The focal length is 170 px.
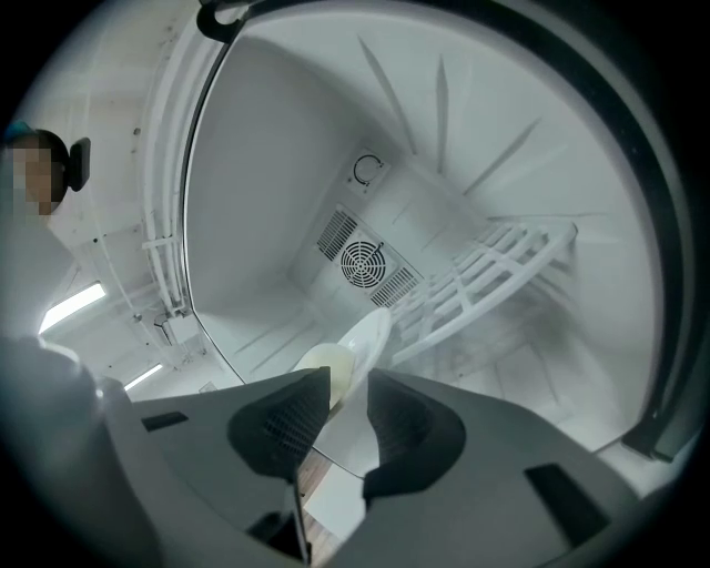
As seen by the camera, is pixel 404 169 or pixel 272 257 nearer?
pixel 404 169

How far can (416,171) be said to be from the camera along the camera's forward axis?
0.191m

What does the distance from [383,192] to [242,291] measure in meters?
0.302

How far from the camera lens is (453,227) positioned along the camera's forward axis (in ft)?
0.653

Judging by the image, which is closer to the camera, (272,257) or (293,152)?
(293,152)

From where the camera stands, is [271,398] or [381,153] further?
[381,153]

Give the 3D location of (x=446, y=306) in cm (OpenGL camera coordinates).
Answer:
(6.8, -1.5, -11.0)

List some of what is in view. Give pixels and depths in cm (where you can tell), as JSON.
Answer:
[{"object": "round fan grille", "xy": [362, 262], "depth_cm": 27.0}, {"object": "white wire shelf", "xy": [487, 279]}]

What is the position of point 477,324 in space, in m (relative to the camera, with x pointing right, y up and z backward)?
(0.201, -0.062, -0.225)

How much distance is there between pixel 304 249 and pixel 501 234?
1.032 feet

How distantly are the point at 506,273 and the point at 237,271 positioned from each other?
1.072 ft

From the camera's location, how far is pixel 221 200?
0.141 meters

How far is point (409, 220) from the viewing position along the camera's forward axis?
22.3 cm

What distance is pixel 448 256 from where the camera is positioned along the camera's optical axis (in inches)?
8.49

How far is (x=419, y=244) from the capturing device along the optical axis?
22.9 centimetres

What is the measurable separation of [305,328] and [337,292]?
10.4cm

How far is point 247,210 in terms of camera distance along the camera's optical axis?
0.179m

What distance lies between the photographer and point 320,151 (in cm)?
18.1
